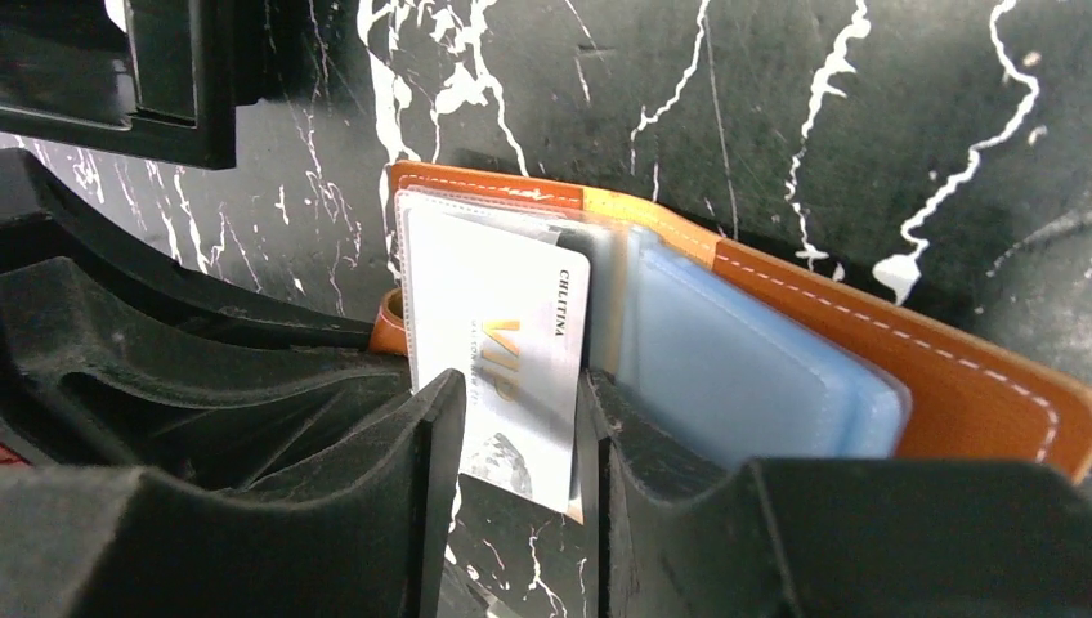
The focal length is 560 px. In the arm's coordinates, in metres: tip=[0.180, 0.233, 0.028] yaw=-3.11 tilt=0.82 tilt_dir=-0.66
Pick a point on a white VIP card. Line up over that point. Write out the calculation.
White VIP card: pixel (495, 286)
Where the gripper would land: (519, 379)
Gap right in the picture ≈ -0.006 m
Gap up in the picture ≈ 0.026 m
Picture right, in the arm's axes = (cos(yaw), sin(yaw)) = (cos(-3.11), sin(-3.11)) = (-1.000, -0.032)
Picture up, in the arm's axes = (-sin(yaw), cos(yaw)) = (0.032, -1.000)
Move = gap right × picture right + gap up × picture up = -0.006 × (-1.000, -0.032) + 0.026 × (0.032, -1.000) = (0.007, -0.026) m
Target = tip + move = (0.180, 0.233) + (0.007, -0.026) = (0.187, 0.207) m
Length of the move = √(0.007² + (-0.026)²) = 0.027 m
Lined up before the move (within 0.02 m)? 0.027 ≥ 0.02, so no
